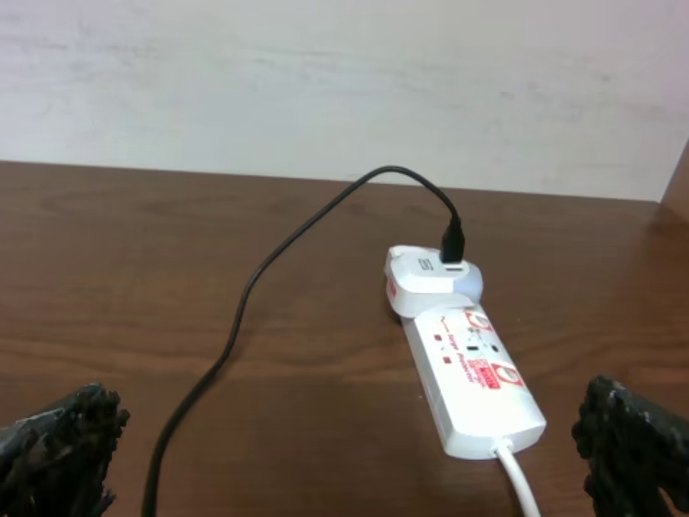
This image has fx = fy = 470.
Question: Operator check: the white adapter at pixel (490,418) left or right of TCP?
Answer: right

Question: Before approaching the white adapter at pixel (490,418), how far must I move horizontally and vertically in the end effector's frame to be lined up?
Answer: right 9 cm; down 13 cm

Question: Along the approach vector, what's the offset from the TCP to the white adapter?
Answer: about 14 cm

